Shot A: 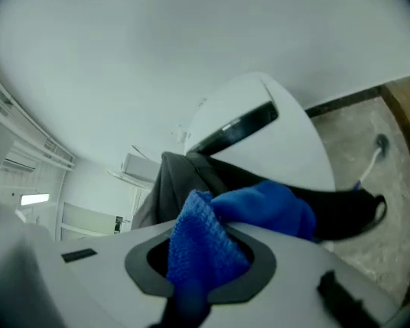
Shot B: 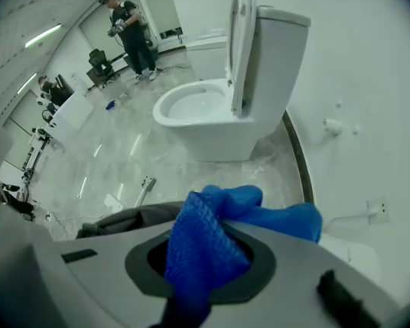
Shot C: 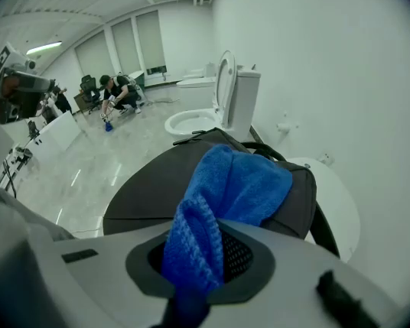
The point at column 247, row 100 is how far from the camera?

about 53.8 centimetres

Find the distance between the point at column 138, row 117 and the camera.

about 178.4 centimetres

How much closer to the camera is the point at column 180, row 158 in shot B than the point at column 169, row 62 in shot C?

188.8 centimetres

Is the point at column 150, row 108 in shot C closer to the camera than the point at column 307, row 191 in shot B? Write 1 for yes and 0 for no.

0

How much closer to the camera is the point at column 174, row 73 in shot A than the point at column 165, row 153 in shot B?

44.2 centimetres

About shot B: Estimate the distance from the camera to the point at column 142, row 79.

about 175.1 centimetres

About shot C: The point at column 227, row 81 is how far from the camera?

about 50.0 centimetres

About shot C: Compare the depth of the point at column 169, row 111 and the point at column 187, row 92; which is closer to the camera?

the point at column 187, row 92

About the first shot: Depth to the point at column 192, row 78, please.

about 44.5 centimetres

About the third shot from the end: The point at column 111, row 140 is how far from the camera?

about 114.2 centimetres

